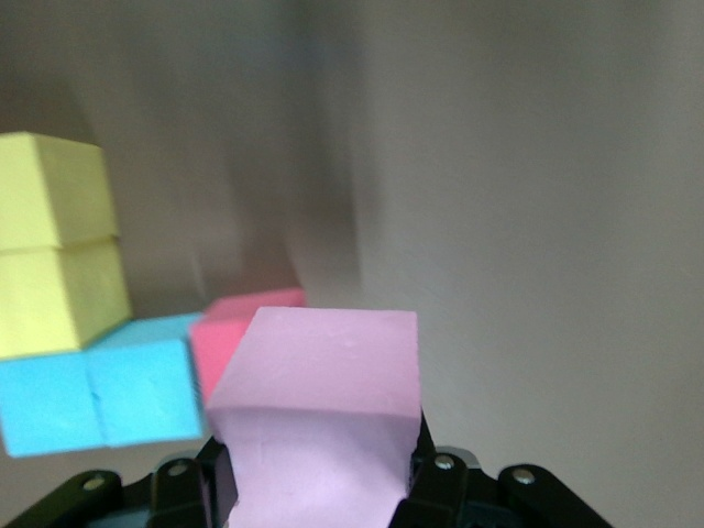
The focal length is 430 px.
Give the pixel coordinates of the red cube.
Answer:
(237, 331)

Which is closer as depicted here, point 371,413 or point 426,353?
point 371,413

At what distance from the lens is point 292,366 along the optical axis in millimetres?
134

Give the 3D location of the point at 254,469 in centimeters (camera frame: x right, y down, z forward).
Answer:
(-3.0, 6.1, 12.7)

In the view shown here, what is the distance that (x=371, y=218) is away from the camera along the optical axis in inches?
11.47

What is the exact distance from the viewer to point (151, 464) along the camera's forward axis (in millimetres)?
324

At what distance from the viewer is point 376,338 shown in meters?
0.15

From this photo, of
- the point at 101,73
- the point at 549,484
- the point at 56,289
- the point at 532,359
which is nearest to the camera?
the point at 549,484

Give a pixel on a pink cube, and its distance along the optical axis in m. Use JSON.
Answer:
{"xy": [320, 418], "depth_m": 0.118}

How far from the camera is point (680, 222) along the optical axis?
0.29m

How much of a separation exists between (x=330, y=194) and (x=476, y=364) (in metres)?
0.16

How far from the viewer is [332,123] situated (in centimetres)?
28.0

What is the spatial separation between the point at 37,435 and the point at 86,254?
0.11m

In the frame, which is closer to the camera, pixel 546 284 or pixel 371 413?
pixel 371 413

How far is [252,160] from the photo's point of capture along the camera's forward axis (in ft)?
0.93

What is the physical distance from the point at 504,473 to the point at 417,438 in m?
0.03

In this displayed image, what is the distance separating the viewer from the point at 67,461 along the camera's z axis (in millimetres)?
322

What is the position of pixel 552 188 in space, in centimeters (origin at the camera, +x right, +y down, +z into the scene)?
(13.5, -5.3, 28.9)

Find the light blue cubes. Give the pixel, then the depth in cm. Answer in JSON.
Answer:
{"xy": [94, 397], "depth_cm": 25.0}

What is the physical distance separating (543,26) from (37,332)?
35.8 centimetres
